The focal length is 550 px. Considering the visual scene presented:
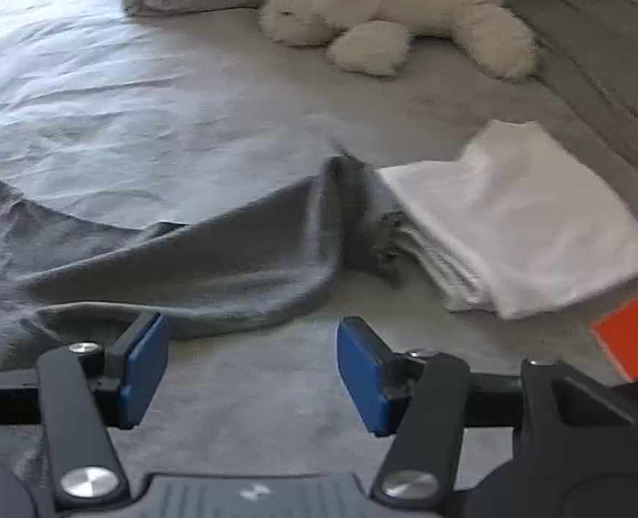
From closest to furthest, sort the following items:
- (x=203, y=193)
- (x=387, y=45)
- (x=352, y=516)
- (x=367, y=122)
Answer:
1. (x=352, y=516)
2. (x=203, y=193)
3. (x=367, y=122)
4. (x=387, y=45)

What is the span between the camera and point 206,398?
0.259m

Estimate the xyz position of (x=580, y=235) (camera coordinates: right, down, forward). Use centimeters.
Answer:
(17.8, -1.1, 34.1)

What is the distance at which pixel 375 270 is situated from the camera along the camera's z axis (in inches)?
12.73

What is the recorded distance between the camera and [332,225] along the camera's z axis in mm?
323

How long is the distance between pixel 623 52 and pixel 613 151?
117mm

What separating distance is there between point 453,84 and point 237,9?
0.321 meters

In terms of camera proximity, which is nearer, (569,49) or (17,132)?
(17,132)

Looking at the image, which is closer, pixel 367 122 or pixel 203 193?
pixel 203 193

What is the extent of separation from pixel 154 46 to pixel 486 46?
36.3 cm

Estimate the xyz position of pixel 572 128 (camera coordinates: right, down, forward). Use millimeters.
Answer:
(237, -112, 457)

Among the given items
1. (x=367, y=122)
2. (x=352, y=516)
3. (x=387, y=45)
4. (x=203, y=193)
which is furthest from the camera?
(x=387, y=45)

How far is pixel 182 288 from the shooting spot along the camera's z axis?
30.7 cm

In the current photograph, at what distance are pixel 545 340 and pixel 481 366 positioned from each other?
0.154ft

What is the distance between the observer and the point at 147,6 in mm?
637

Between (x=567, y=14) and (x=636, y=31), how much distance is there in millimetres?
99

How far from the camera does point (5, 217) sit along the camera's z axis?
1.098 feet

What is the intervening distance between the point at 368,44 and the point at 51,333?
408 mm

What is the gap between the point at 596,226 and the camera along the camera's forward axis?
34.7cm

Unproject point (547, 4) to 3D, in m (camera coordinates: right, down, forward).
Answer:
(0.277, -0.286, 0.553)

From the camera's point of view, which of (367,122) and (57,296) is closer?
(57,296)

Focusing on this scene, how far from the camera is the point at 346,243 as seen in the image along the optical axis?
1.059 feet

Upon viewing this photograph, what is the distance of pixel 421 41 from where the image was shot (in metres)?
0.572
